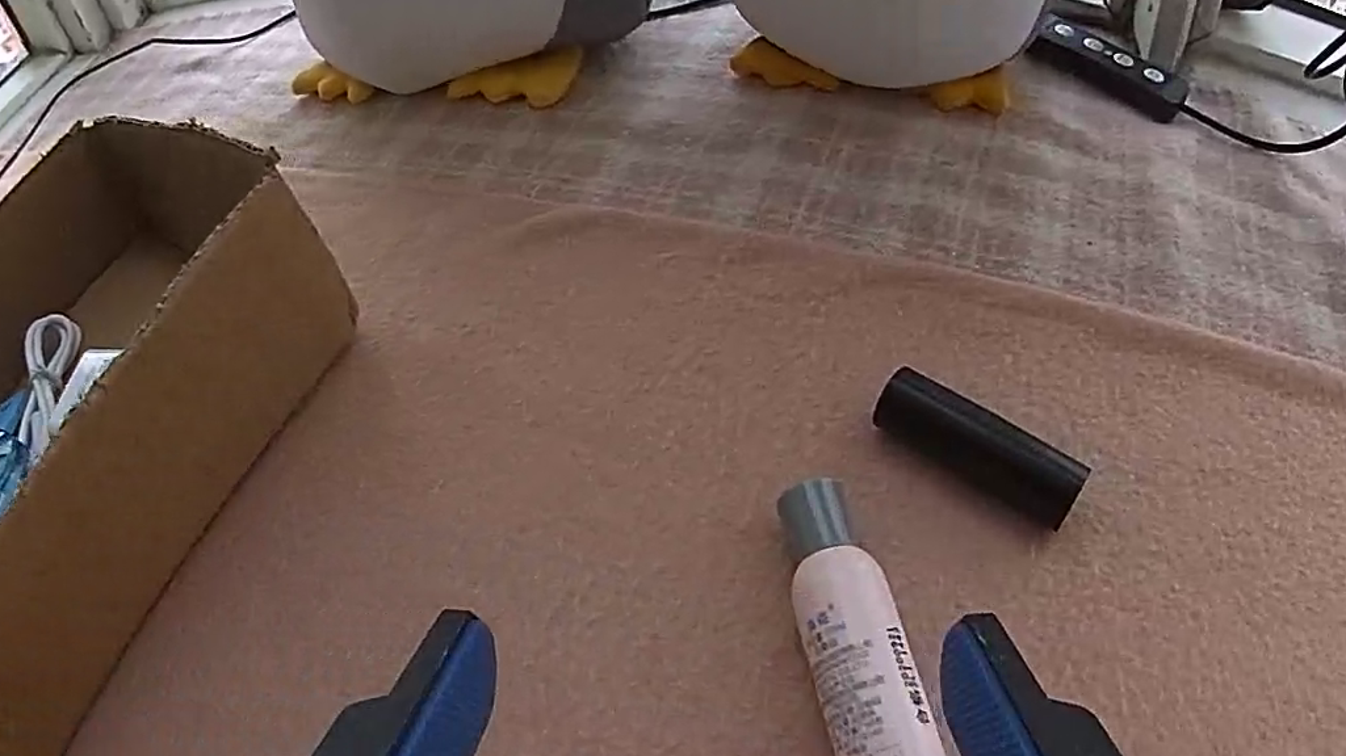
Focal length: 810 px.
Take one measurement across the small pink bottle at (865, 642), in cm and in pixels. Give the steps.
Actual size ≈ 2.0 cm
Edge pixels: (807, 661), (903, 631)
Size in the image = √((903 − 807)² + (661 − 631)²) = 101 px
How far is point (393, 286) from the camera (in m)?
0.25
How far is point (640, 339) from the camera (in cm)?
22.2
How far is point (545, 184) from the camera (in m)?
0.27
